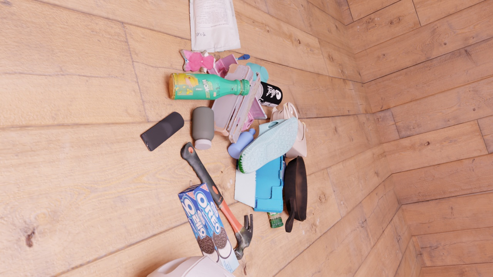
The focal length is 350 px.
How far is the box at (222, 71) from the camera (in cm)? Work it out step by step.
Edges: (227, 55), (266, 118)
Actual size: about 23.1 cm
Size in the image = sqrt((266 - 227)^2 + (118 - 55)^2) = 74 px
Distance from the camera = focal length * actual size / size in the image = 350 * 23.1 / 74 = 109.3 cm
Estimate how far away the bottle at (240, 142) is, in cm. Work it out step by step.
Edges: (253, 128), (231, 156)
Actual size: about 11.1 cm
Size in the image = sqrt((253 - 231)^2 + (156 - 128)^2) = 36 px
Distance from the camera = focal length * actual size / size in the image = 350 * 11.1 / 36 = 107.9 cm
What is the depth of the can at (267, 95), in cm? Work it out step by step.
Edges: (257, 91), (282, 99)
Actual size: about 9.4 cm
Size in the image = sqrt((282 - 257)^2 + (99 - 91)^2) = 26 px
Distance from the camera = focal length * actual size / size in the image = 350 * 9.4 / 26 = 126.5 cm
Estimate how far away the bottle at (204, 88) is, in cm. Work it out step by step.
Edges: (168, 86), (249, 88)
Actual size: about 21.4 cm
Size in the image = sqrt((249 - 168)^2 + (88 - 86)^2) = 81 px
Distance from the camera = focal length * actual size / size in the image = 350 * 21.4 / 81 = 92.5 cm
